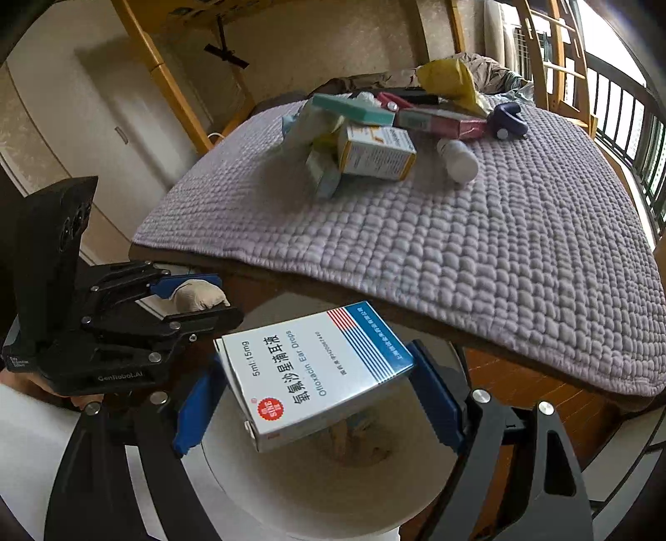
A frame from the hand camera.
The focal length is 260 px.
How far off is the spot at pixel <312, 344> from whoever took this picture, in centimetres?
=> 8.6 cm, roughly.
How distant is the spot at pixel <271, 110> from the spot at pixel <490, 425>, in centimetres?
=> Close to 64.1 cm.
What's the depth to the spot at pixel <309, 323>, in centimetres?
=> Around 9.3 cm.
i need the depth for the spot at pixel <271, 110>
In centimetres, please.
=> I'd estimate 49.6 cm.
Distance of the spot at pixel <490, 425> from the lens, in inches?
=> Roughly 2.1 in from the viewpoint.
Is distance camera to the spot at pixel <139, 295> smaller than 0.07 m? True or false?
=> false
